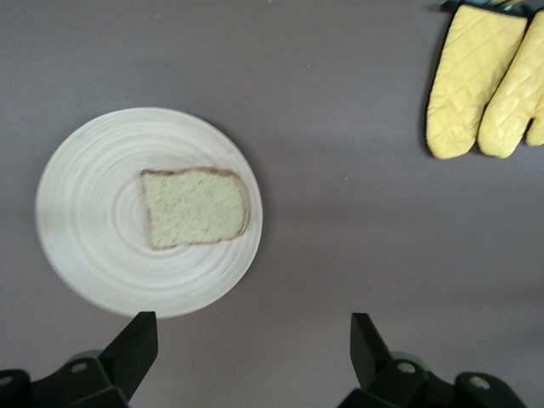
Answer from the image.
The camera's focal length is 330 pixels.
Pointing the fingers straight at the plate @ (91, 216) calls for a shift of 252 mm to the left and 23 mm up.
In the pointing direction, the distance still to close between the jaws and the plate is 306 mm.
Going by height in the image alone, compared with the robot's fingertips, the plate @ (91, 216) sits higher.
